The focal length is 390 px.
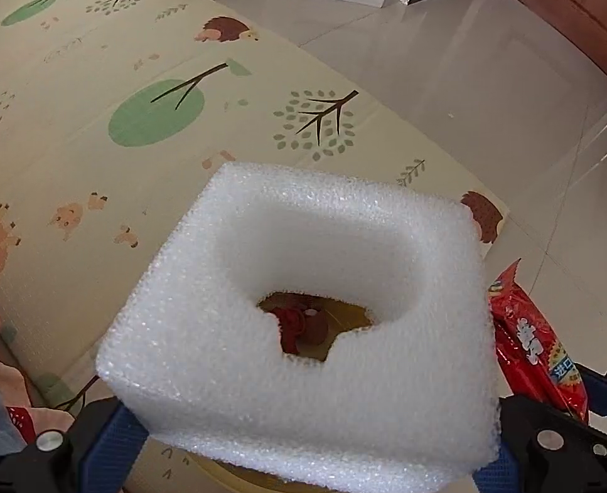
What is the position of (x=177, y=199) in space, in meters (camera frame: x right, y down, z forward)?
(-0.214, -0.080, 0.631)

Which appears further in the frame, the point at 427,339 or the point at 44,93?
the point at 44,93

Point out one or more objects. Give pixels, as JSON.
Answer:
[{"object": "white foam block", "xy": [298, 317]}]

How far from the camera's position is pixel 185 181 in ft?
2.126

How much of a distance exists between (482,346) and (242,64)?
873mm

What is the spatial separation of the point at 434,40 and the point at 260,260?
4.083ft

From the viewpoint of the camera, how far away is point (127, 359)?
2.72 inches

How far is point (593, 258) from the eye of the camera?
0.815m

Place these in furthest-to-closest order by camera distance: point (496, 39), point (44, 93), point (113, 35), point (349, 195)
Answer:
1. point (496, 39)
2. point (113, 35)
3. point (44, 93)
4. point (349, 195)

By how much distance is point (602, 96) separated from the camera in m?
1.293

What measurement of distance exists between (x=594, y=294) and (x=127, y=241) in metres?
1.036

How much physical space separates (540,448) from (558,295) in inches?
33.77

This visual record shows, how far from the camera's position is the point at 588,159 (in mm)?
1006

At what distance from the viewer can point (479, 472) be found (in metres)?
0.071

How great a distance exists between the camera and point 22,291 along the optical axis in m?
0.504

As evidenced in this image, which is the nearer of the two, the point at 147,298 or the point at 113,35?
the point at 147,298

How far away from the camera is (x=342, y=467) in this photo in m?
0.063

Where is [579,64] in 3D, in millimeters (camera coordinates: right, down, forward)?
(1349, -906, 1376)
